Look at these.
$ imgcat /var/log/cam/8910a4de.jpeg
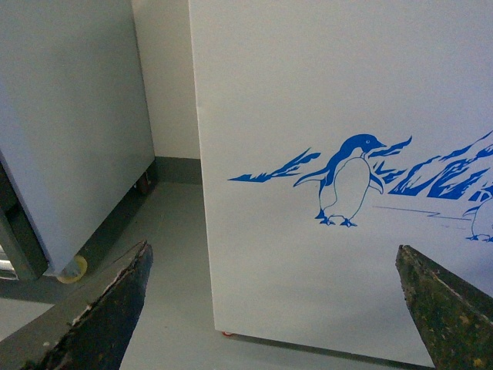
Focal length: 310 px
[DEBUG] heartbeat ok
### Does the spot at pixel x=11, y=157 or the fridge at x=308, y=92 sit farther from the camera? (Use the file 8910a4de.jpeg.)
The spot at pixel x=11, y=157

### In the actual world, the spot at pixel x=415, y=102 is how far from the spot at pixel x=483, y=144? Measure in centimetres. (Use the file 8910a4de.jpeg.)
8.6 centimeters

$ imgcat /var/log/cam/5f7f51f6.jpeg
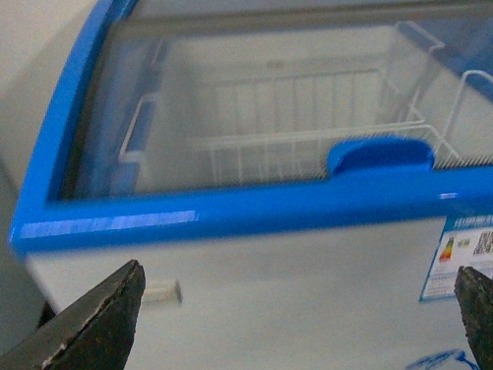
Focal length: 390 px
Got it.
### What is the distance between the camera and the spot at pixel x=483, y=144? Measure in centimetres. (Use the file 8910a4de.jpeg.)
32.3 centimeters

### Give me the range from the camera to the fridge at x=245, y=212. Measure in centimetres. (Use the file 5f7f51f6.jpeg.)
26.7 centimeters

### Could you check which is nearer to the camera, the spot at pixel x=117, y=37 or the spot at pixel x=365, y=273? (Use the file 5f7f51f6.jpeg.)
The spot at pixel x=365, y=273

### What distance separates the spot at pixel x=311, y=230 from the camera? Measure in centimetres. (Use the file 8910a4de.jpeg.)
41.5 centimeters

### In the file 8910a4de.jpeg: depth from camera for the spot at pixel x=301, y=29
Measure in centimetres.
30.3 centimeters

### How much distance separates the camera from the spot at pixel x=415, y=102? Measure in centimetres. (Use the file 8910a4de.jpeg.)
31.6 centimeters

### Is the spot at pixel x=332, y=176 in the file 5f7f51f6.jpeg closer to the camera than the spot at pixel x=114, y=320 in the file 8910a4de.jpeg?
No

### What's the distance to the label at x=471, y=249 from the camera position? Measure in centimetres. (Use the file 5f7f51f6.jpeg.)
30.6 centimeters

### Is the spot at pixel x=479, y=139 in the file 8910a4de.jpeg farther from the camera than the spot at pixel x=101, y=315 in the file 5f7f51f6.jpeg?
Yes

